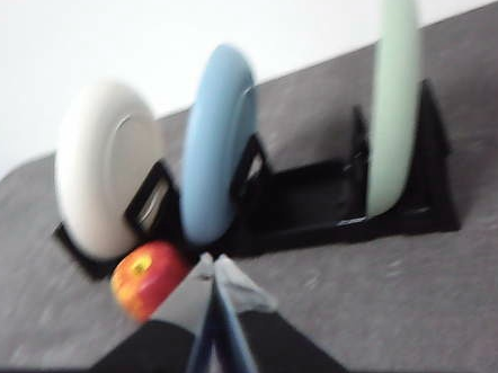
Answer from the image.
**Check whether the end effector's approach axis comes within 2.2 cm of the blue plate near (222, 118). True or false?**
false

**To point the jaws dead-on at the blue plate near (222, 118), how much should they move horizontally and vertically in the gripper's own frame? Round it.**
right 1 cm / down 3 cm

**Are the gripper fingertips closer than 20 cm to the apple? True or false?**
false

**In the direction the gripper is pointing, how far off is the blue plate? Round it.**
28 cm

